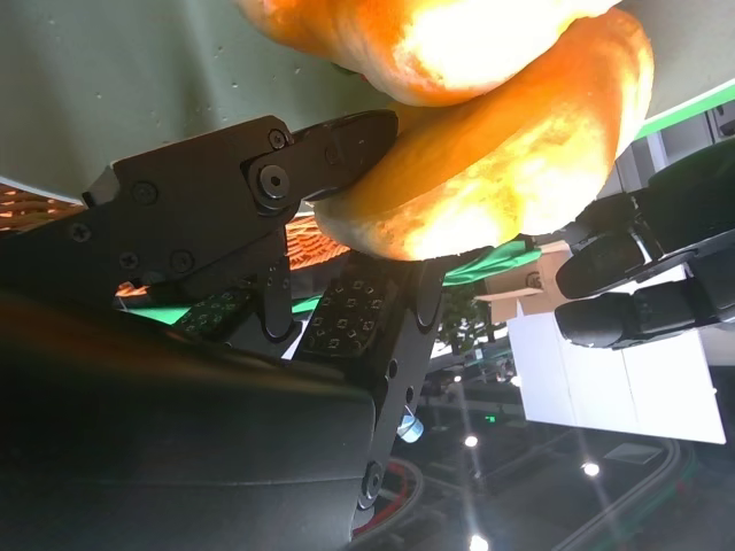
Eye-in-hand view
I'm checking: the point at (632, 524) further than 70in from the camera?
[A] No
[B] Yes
B
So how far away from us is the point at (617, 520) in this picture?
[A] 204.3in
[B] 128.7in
B
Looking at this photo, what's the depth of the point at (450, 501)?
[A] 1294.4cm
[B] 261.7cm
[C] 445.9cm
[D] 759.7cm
C
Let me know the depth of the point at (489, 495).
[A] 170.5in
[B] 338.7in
A
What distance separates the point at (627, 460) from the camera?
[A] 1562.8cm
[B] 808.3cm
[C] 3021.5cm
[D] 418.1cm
D
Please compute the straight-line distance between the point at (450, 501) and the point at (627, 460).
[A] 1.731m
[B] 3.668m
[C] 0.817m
A
